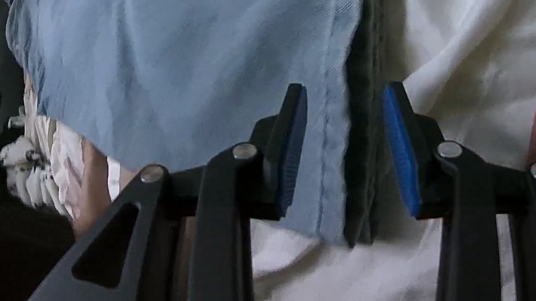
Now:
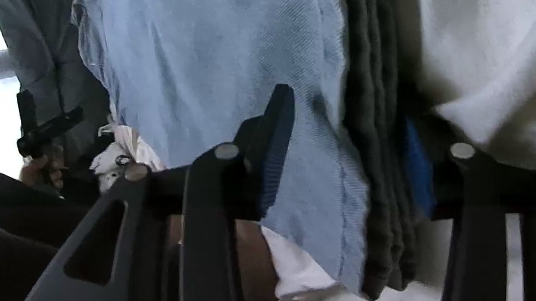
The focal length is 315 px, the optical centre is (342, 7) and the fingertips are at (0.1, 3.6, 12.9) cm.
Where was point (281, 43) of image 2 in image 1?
[287, 19]
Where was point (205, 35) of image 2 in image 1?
[199, 14]
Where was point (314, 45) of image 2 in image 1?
[323, 16]
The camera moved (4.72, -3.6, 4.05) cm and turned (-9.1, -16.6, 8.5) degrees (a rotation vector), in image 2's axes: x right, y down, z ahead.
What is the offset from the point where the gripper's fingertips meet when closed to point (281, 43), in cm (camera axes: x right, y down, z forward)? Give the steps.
In image 1: (287, 19)
Lens distortion: small
Corrected for the turn = (287, 19) rotated by (9.1, 16.6, -8.5) degrees = (377, -30)
Parallax in x = 377 − 281 = 96 px
Pixels from centre = 377 − 342 = 35 px
Depth = (focal length × move right − pixels from centre × move ahead) ÷ parallax = (315 × 4.72 − 35 × 4.05) ÷ 96 = (1486.8 − 141.75) ÷ 96 = 1345.05 ÷ 96 = 14.0 cm
Right of the camera = (x − centre x) × depth ÷ focal length = (281 − 342) × 14.0 ÷ 315 = -2.7 cm
Down from the camera = (y − centre y) × depth ÷ focal length = (43 − 7) × 14.0 ÷ 315 = 1.6 cm
Offset = (right, down, depth) − fingertips = (-2.7, 1.6, 14.0) − (0.1, 3.6, 12.9) = (-2.8, -2.0, 1.1) cm
Would closing now pinch that exact spot? no
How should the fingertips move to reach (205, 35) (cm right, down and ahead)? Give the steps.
In image 1: (199, 14)
Lens distortion: noticeable, but triangulation still works here
Corrected for the turn = (199, 14) rotated by (9.1, 16.6, -8.5) degrees = (297, -22)
Parallax in x = 297 − 205 = 92 px
Pixels from centre = 297 − 342 = -45 px
Depth = (focal length × move right − pixels from centre × move ahead) ÷ parallax = (315 × 4.72 − (-45) × 4.05) ÷ 92 = (1486.8 − (-182.25)) ÷ 92 = 1669.05 ÷ 92 = 18.1 cm
Right of the camera ≈ -8.5 cm
Down from the camera ≈ 1.7 cm
Offset = (right, down, depth) − fingertips = (-8.5, 1.7, 18.1) − (0.1, 3.6, 12.9) = (-8.6, -1.9, 5.2) cm
Would closing now pinch that exact spot? no
